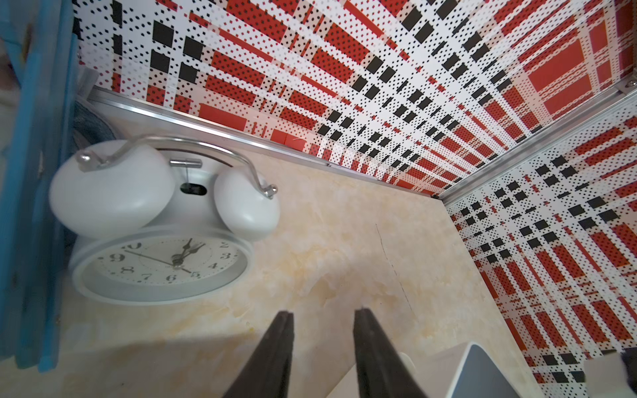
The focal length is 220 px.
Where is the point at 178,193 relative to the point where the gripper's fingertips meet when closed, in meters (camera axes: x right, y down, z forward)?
(-0.084, -0.052, 0.036)

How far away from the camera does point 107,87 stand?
0.28 meters

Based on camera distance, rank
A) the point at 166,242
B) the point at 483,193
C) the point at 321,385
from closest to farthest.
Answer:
the point at 166,242
the point at 321,385
the point at 483,193

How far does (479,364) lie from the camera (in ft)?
0.60

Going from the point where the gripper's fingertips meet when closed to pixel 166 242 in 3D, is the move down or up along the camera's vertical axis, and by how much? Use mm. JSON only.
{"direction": "up", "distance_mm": 23}

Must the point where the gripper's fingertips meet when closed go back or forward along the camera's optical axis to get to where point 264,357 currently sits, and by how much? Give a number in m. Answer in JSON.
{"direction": "back", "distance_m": 0.028}

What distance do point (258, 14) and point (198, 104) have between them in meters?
0.15

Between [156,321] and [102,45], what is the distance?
0.29m

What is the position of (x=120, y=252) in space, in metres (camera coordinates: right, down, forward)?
(-0.123, 0.032, 0.136)

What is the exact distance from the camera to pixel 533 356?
21.28 inches

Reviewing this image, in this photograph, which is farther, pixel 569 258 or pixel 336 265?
pixel 569 258

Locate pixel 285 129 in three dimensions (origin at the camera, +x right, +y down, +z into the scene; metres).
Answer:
(-0.066, -0.114, 0.405)

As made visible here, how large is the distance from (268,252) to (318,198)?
0.435 feet

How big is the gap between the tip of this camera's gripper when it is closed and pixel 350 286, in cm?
23.8

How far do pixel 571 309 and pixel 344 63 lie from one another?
70.1 cm

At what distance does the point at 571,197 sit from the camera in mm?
525

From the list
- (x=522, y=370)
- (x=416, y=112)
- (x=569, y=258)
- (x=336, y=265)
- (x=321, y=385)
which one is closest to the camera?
(x=321, y=385)

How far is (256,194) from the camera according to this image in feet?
0.46

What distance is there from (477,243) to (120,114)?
2.759 feet

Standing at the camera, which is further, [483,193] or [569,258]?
[483,193]

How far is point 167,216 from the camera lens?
121mm

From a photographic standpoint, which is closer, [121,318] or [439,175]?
[121,318]

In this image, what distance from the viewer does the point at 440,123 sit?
1.567 ft

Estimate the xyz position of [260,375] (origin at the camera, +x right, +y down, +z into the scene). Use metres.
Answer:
(-0.017, 0.046, 0.061)

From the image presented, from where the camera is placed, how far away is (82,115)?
0.22m

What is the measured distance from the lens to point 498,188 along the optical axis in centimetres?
64.0

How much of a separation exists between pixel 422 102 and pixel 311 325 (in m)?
0.40
